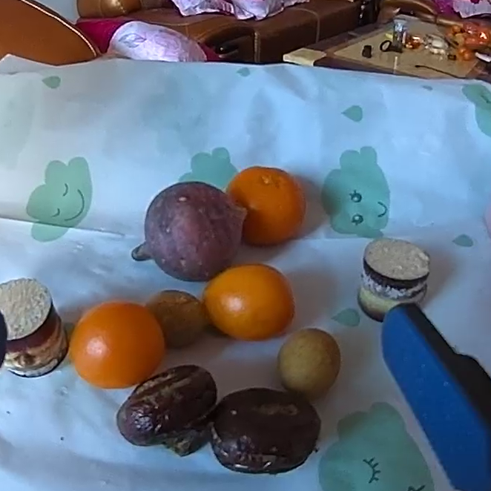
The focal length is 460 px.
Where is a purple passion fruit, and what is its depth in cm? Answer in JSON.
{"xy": [193, 231], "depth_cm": 20.8}
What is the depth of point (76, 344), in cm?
16.7
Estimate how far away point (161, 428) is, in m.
0.130
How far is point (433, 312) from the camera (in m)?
0.196
